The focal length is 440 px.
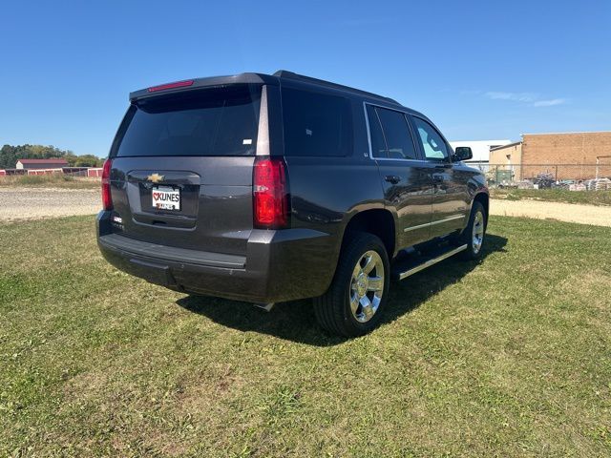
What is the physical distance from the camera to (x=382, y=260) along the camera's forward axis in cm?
381

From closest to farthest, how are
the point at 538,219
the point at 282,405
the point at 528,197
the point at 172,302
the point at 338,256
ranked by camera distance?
the point at 282,405 → the point at 338,256 → the point at 172,302 → the point at 538,219 → the point at 528,197

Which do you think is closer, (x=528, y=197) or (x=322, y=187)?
(x=322, y=187)

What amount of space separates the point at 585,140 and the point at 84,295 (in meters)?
48.1

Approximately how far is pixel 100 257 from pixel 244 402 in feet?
14.8

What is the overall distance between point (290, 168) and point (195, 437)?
5.51ft

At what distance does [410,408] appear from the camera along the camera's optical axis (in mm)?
2605

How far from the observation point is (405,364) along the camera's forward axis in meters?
3.13

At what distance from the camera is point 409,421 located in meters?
2.48

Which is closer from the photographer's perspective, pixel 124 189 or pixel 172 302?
pixel 124 189

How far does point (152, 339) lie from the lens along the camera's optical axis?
11.7 feet

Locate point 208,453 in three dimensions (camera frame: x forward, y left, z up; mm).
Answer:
(2225, 495, -1149)

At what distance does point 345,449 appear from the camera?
226 centimetres

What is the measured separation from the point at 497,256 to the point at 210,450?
5.52 metres

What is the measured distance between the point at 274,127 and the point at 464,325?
240cm

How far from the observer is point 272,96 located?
9.66 feet

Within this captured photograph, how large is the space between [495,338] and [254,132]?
2.54 meters

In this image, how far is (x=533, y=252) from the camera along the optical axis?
671 cm

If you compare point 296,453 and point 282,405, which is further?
point 282,405

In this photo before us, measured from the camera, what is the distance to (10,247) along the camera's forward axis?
6988mm

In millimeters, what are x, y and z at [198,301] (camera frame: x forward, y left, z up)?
(4430, 1093, -734)

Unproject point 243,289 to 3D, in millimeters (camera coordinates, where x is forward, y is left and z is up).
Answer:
(2832, 401, -394)

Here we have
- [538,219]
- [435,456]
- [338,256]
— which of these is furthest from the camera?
[538,219]
